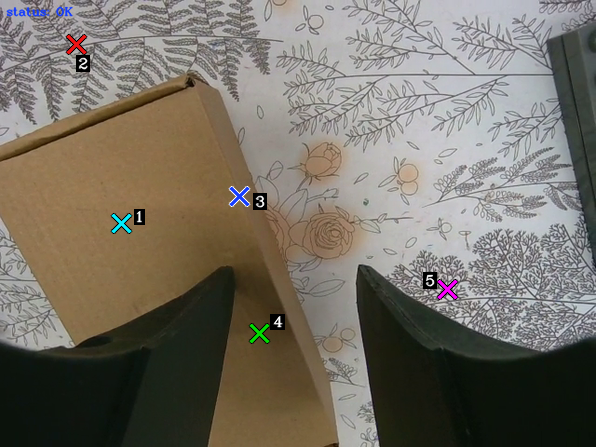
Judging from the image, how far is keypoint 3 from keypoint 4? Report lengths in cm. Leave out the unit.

6.0

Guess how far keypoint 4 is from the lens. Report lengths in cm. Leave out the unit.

15.7

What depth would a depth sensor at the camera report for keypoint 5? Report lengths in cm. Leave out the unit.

20.5

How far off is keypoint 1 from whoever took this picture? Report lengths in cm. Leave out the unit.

14.4

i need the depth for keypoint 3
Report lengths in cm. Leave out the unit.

14.0

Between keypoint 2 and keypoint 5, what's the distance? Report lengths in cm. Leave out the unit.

22.8

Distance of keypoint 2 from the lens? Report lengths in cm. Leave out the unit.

17.3

